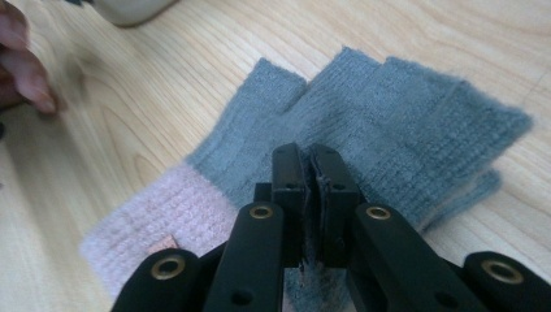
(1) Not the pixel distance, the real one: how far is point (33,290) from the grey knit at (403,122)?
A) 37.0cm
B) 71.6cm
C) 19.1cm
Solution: C) 19.1cm
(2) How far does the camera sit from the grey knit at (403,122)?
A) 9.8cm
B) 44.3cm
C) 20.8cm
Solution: A) 9.8cm
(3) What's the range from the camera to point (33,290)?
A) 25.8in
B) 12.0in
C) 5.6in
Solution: C) 5.6in
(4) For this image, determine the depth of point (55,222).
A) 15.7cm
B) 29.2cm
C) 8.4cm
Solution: A) 15.7cm
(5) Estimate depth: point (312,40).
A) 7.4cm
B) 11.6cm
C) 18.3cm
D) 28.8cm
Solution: C) 18.3cm
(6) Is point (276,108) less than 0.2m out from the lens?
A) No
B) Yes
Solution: B) Yes
